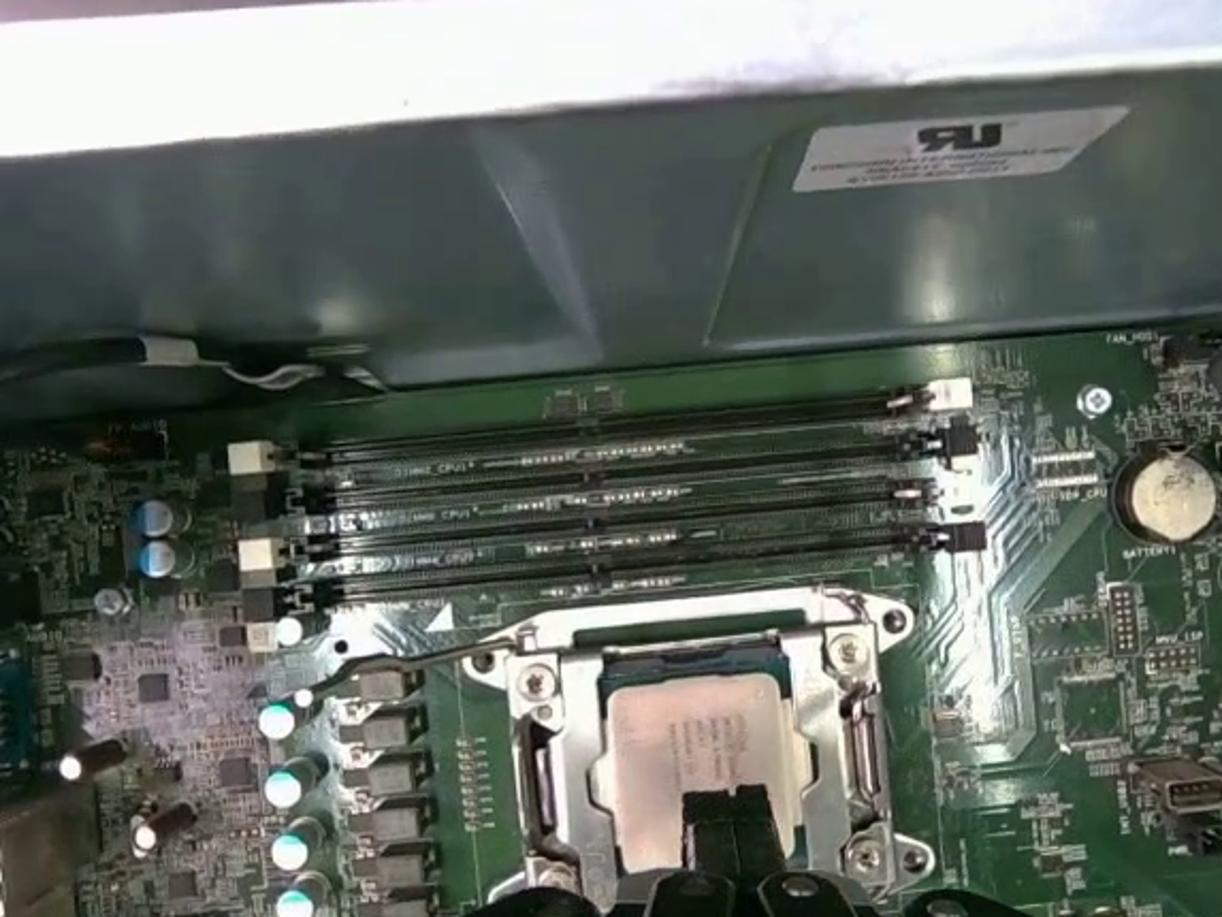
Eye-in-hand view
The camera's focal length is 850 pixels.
**Question:** how wide the coin battery is?
**Answer:** 2.3 centimeters

**Question:** What's the straight distance from the coin battery at (1163, 493) over to the green motherboard at (1067, 702)?
**Answer:** 5.3 centimeters

**Question:** please estimate depth for the cpu cover
**Answer:** 18.9 centimeters

